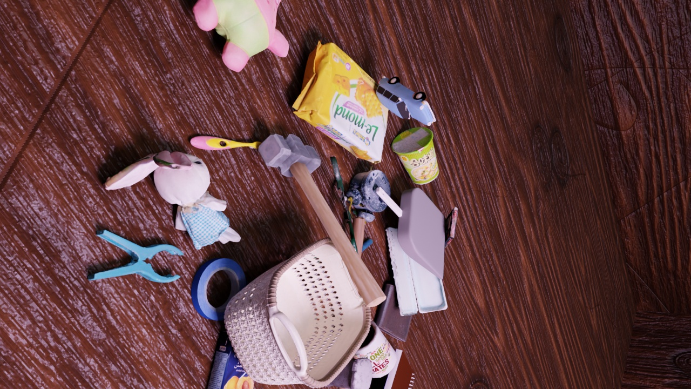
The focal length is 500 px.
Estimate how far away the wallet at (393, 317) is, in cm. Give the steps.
Edge pixels: (394, 286), (382, 330)
True size ≈ 10.3 cm
Apparent size = √((394 − 382)² + (330 − 286)²) = 46 px
Distance = focal length × true size / apparent size = 500 × 10.3 / 46 = 112.0 cm
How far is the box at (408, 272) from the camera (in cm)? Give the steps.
Edge pixels: (396, 228), (411, 315)
True size ≈ 19.9 cm
Apparent size = √((411 − 396)² + (315 − 228)²) = 88 px
Distance = focal length × true size / apparent size = 500 × 19.9 / 88 = 113.1 cm
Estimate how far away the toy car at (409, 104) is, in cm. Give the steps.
Edge pixels: (377, 86), (435, 120)
True size ≈ 13.2 cm
Apparent size = √((435 − 377)² + (120 − 86)²) = 67 px
Distance = focal length × true size / apparent size = 500 × 13.2 / 67 = 98.5 cm
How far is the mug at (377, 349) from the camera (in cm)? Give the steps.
Edge pixels: (373, 322), (376, 378)
True size ≈ 11.4 cm
Apparent size = √((376 − 373)² + (378 − 322)²) = 56 px
Distance = focal length × true size / apparent size = 500 × 11.4 / 56 = 101.8 cm
